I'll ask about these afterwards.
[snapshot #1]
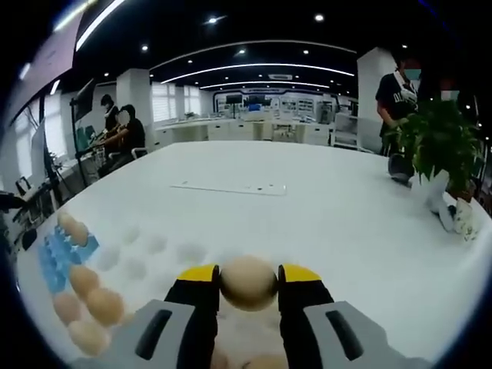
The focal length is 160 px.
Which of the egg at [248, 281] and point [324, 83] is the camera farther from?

point [324, 83]

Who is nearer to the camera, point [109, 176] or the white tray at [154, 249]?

white tray at [154, 249]

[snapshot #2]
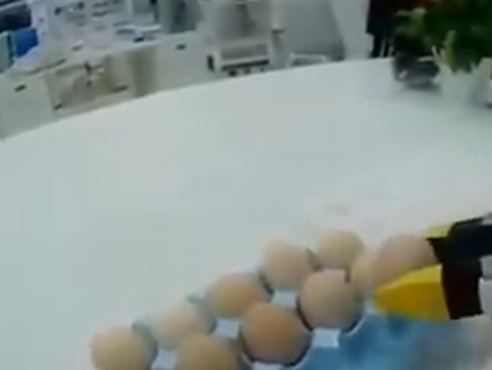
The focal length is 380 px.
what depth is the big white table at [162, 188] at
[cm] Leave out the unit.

53.7

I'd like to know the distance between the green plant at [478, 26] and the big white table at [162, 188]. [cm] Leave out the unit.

75.6

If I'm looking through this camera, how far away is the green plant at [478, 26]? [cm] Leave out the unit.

70.4

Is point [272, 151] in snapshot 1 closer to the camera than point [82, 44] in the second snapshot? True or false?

True.

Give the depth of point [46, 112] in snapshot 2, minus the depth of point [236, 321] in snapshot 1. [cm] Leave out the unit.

223.9

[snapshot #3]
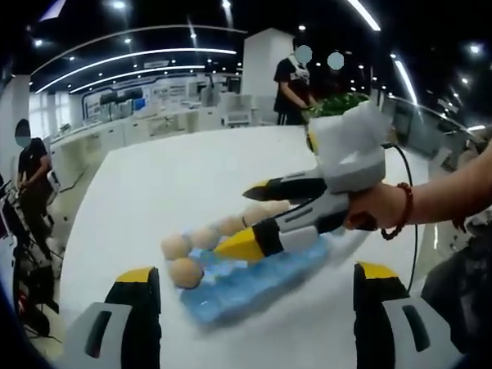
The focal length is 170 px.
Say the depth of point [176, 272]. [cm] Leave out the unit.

18.0

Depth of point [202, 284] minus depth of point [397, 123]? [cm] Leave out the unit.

-352.6

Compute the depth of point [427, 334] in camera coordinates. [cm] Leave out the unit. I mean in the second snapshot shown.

23.3

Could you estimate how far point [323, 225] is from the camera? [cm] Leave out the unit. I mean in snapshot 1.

24.9

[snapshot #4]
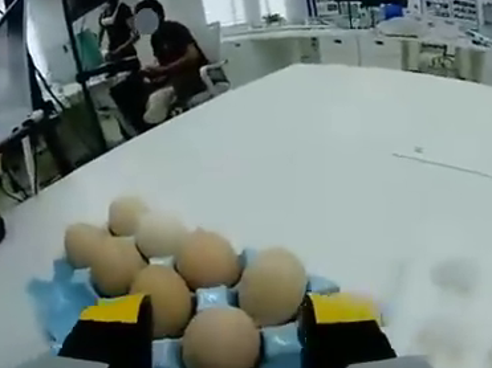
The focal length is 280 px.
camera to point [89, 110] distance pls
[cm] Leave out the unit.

155.4

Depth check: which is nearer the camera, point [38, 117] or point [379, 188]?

point [379, 188]

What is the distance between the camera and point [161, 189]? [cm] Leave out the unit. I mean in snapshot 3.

44.5

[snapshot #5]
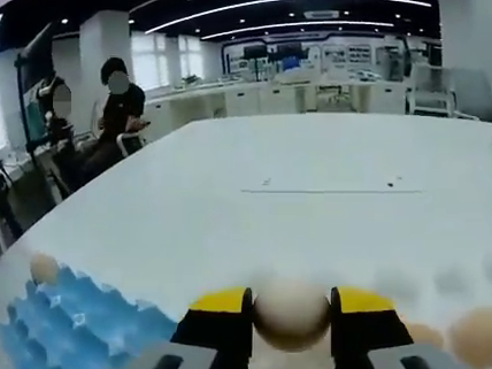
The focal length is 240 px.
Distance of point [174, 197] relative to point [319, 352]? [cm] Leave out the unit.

35.3

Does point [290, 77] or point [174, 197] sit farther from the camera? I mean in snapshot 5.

point [290, 77]

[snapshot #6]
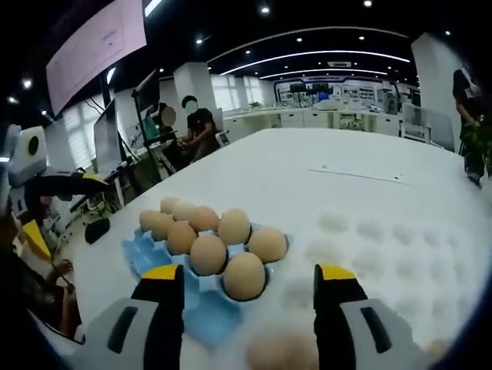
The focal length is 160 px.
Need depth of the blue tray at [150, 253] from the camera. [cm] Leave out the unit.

18.4

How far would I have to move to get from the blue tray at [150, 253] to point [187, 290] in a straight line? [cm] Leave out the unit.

9.2

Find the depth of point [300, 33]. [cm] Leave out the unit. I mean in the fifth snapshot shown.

505.8

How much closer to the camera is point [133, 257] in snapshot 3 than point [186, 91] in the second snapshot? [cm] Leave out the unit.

82.6

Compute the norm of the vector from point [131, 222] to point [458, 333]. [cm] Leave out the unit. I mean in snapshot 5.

41.9

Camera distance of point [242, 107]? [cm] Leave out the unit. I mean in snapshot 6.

584.8

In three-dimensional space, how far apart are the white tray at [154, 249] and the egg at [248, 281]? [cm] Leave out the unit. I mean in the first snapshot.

14.9

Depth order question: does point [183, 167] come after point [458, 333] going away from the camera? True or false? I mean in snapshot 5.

True.

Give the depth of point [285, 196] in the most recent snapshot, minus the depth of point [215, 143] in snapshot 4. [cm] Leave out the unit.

-14.3

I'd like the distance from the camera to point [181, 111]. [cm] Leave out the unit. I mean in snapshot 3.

249.9

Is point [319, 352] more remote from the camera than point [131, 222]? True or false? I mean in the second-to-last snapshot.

False.

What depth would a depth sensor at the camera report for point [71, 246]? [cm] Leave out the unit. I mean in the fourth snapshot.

19.4

